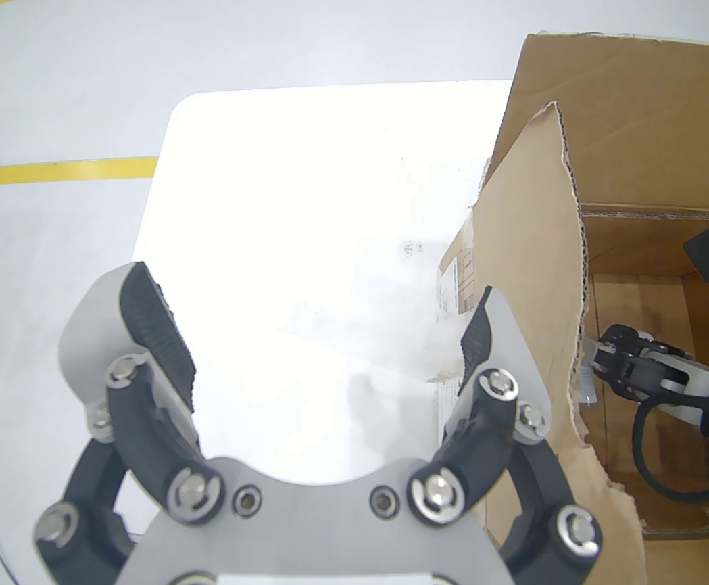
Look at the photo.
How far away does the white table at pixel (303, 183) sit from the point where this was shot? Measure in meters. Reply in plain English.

In camera coordinates, the white table at pixel (303, 183) has a depth of 0.461 meters.

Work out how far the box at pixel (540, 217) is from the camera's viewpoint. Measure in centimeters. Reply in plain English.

The estimated depth of the box at pixel (540, 217) from the camera is 16.3 centimeters.

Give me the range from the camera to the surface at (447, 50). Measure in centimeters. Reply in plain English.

In this image, the depth of the surface at (447, 50) is roughly 125.6 centimeters.

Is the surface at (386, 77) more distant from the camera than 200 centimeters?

No

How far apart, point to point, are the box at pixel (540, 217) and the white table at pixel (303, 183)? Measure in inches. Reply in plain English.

The 3D distance between the box at pixel (540, 217) and the white table at pixel (303, 183) comes to 14.3 inches.

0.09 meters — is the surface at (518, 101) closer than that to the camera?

No

